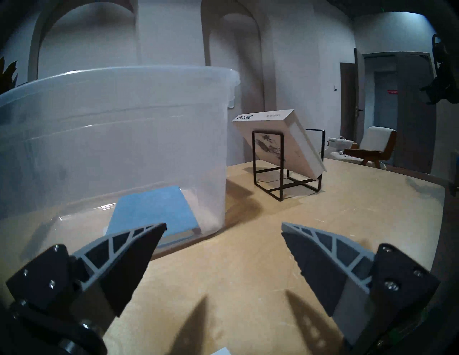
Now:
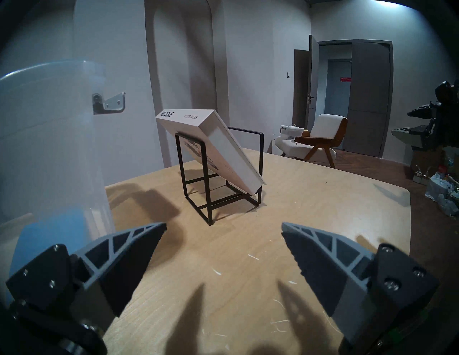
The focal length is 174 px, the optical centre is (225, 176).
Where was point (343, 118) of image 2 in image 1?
[392, 131]
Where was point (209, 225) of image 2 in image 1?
[279, 201]
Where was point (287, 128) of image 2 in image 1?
[335, 141]
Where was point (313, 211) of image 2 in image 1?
[365, 197]
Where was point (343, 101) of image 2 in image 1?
[392, 114]
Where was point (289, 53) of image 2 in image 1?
[335, 66]
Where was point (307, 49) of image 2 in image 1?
[352, 61]
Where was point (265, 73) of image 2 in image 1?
[312, 87]
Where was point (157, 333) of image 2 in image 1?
[254, 258]
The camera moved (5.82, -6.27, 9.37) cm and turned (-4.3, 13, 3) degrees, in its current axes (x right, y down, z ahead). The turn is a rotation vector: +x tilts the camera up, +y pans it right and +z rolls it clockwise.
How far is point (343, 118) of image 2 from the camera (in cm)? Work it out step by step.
Same point in image 1: (392, 131)
Lens distortion: too large to triangulate
Depth ≈ 189.9 cm
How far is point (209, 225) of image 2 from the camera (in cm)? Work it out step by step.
Same point in image 1: (279, 201)
Lens distortion: small
Corrected for the turn = (279, 201) rotated by (4.3, -13, -3) degrees = (238, 185)
Disparity in y = 185 - 225 = -40 px
Pixels from centre = 185 - 176 = 9 px
Depth = (focal length * move down - pixels from centre * move ahead) / disparity = (174 * (-6.27) - 9 * 9.37) / (-40) = (-1090.98 - 84.33) / (-40) = -1175.31 / (-40) = 29.4 cm
